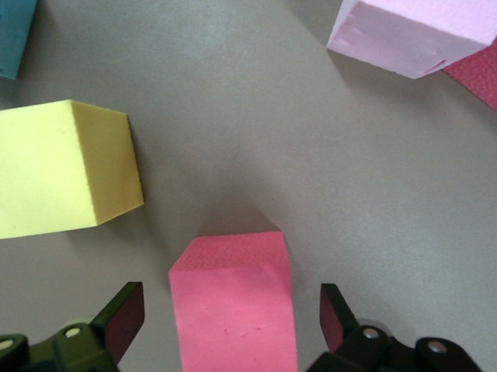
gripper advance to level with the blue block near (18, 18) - 3.3 centimetres
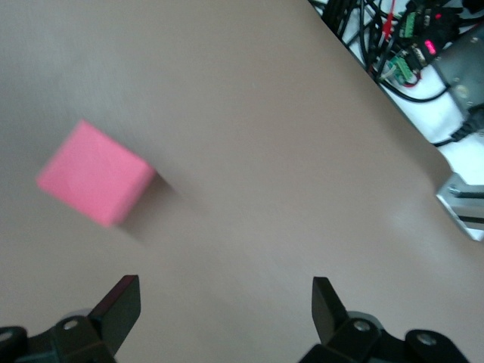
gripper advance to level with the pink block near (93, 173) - 6.7 centimetres
